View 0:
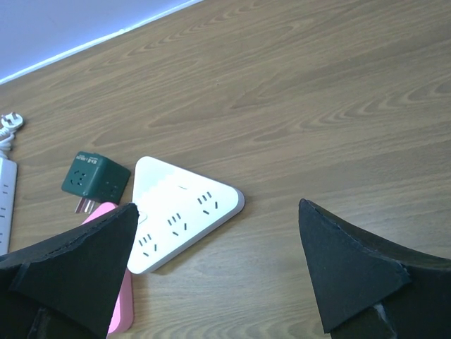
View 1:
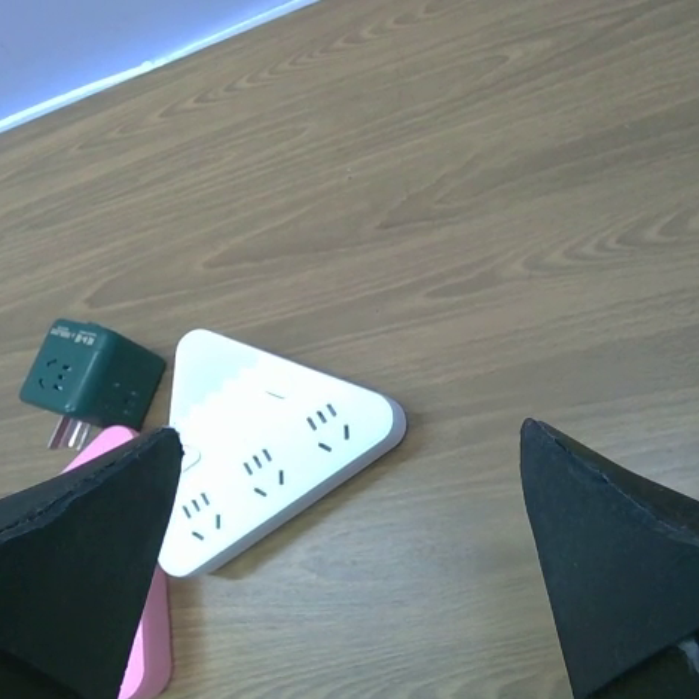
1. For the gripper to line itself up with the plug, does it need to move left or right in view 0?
left
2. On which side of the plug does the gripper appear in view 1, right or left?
right
